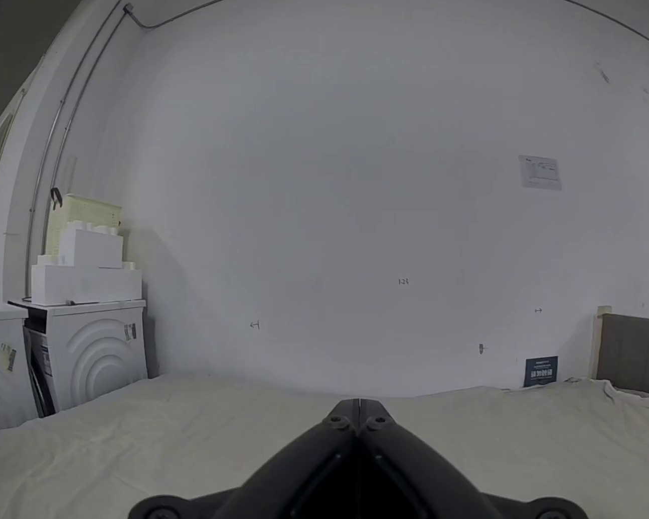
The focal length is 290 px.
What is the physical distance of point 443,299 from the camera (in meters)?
1.074

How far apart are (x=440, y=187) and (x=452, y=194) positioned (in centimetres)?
5.8

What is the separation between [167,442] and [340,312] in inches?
31.50

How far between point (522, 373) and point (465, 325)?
36.8 cm

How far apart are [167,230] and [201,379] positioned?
0.783 m

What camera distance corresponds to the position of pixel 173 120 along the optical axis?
1464mm

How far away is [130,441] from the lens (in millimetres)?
553

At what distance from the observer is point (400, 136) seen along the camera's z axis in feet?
3.839

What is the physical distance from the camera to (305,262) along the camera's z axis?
1.207m

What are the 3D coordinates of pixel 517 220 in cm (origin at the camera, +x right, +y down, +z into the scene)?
(82.3, -18.2, 103.3)

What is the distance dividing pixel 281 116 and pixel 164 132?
78.4 centimetres

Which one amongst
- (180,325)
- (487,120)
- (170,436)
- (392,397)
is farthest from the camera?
(180,325)

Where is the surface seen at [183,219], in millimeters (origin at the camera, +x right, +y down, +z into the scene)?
(-734, -215, 1370)

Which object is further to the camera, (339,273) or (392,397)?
(339,273)

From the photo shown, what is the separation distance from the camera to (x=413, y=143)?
115.5 cm

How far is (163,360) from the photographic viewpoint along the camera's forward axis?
133.0 centimetres

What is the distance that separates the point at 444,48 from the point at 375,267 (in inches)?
49.14

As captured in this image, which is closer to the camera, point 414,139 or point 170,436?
point 170,436

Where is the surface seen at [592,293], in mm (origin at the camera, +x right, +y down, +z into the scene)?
(1235, 140, 913)

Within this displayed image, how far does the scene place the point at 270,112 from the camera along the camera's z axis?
51.79 inches

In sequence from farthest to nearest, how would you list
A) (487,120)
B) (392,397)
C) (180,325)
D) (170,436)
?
1. (180,325)
2. (487,120)
3. (392,397)
4. (170,436)

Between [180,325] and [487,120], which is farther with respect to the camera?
[180,325]

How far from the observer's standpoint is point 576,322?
3.028ft
